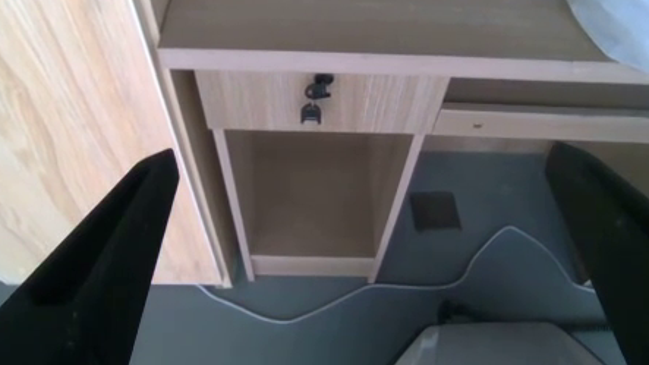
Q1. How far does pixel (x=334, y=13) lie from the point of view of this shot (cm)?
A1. 53.4 centimetres

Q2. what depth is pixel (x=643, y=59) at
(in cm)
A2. 50.8 centimetres

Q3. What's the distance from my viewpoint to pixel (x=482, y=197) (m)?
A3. 1.228 metres

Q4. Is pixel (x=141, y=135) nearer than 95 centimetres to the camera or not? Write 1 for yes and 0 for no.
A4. 1

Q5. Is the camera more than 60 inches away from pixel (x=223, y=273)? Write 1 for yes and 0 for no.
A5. 0

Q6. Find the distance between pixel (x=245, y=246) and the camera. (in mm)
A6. 937 millimetres

